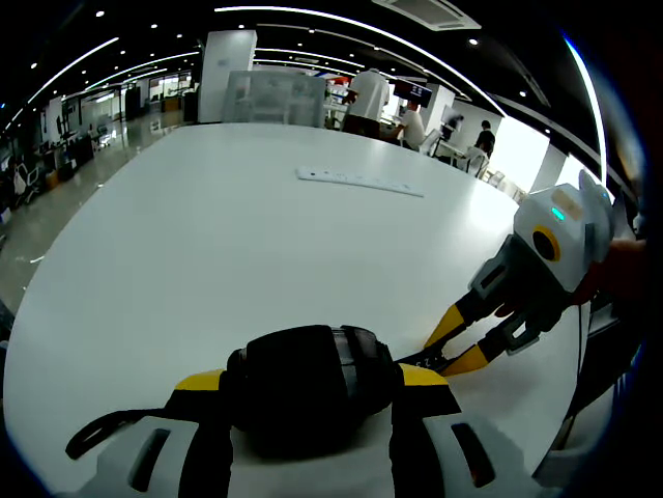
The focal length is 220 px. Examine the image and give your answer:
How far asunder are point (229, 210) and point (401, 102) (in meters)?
4.827

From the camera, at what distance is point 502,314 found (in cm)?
17.1

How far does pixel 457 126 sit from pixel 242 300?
5.090 metres

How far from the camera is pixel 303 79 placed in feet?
2.568

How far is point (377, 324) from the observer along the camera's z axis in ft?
0.605

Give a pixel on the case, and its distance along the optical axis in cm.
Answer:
[312,398], 7.1 cm

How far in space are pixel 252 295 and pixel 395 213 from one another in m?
0.267

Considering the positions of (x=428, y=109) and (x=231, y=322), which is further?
(x=428, y=109)

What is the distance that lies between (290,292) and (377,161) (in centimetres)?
51.3

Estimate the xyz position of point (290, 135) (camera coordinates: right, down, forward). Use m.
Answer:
(-0.090, -0.395, 0.604)

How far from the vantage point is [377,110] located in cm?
281.9

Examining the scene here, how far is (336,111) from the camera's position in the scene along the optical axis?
125.52 inches

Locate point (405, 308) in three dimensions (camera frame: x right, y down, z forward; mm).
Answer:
(85, 46, 202)

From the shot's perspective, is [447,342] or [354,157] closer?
[447,342]

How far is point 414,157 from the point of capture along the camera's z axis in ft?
2.543

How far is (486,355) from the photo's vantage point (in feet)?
0.407

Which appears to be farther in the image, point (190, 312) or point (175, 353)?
point (190, 312)

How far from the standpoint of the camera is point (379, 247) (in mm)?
265
